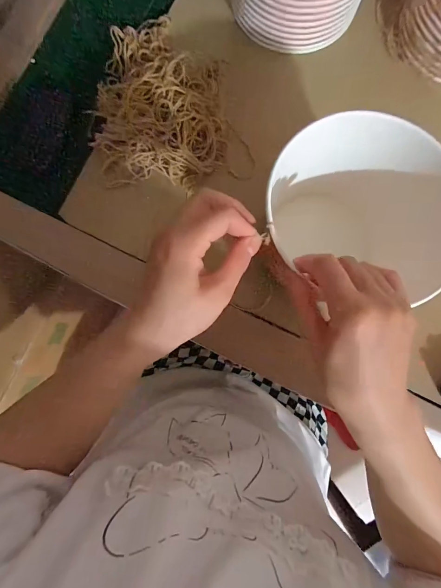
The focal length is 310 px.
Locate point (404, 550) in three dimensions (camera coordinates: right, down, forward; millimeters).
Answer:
(155, 216, 263)

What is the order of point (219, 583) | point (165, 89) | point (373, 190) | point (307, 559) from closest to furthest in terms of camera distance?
1. point (219, 583)
2. point (307, 559)
3. point (373, 190)
4. point (165, 89)

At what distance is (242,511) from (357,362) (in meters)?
0.163

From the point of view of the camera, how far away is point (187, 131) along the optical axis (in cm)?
35.9

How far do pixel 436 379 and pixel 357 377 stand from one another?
23.7 centimetres

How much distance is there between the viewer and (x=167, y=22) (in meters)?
0.402

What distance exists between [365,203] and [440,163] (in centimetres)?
8.3

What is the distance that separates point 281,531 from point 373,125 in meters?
0.340

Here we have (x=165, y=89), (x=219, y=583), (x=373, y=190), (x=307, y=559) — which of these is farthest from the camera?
(x=165, y=89)

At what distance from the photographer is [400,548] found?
26.5cm

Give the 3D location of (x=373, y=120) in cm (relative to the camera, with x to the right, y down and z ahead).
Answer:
(12.5, -14.2, 25.6)

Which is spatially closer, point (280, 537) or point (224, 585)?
point (224, 585)

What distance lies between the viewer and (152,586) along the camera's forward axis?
0.173 m

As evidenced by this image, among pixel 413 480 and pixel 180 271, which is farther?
pixel 413 480

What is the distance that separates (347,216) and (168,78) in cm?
26.2

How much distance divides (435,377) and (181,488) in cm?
31.8

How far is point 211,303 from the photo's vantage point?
21.6 cm

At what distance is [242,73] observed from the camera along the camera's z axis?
0.445m

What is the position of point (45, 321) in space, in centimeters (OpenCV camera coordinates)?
(-38.8, 6.1, 69.3)

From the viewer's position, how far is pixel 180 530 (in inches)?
8.38

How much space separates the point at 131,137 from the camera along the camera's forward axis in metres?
0.378

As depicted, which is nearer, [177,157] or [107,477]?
[107,477]

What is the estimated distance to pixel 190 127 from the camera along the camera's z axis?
35.8 cm
